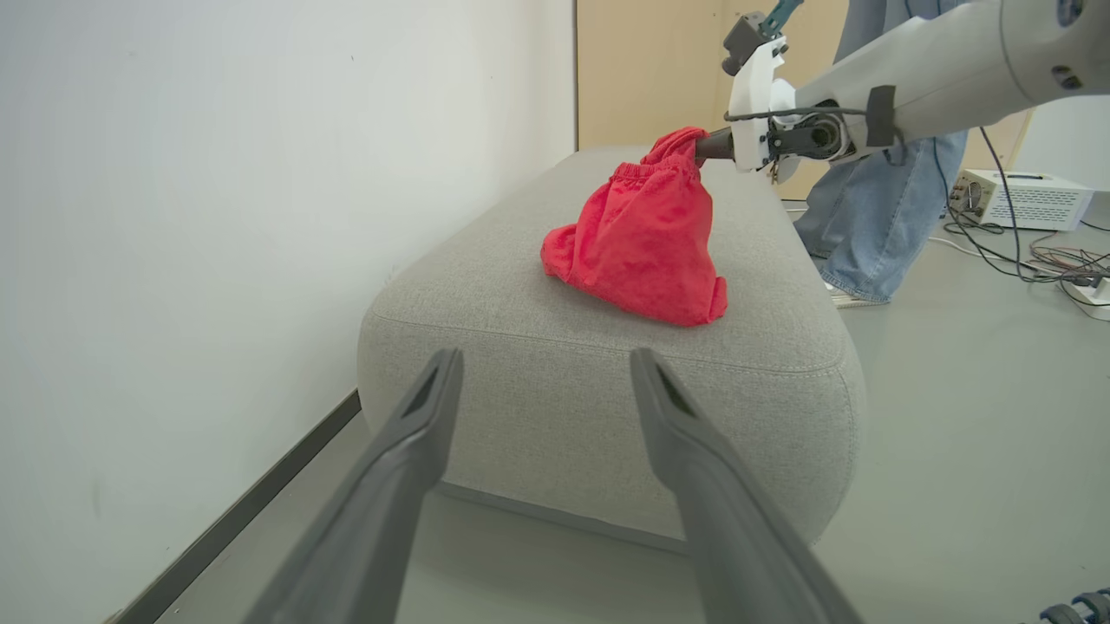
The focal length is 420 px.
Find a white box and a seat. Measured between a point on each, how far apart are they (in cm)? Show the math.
White box: pixel (1019, 198), depth ≈ 152.1 cm
Seat: pixel (608, 372), depth ≈ 41.4 cm
Difference across the image ≈ 182.8 cm
Depth difference = 152.1 - 41.4 = 110.7 cm
Distance = sqrt(difference across the image^2 + depth difference^2) = sqrt(182.8^2 + 110.7^2) = 213.7 cm
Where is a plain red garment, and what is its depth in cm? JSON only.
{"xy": [646, 243], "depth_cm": 39.1}
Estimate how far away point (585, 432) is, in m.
0.436
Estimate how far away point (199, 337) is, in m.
0.561
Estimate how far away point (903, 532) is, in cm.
58.9
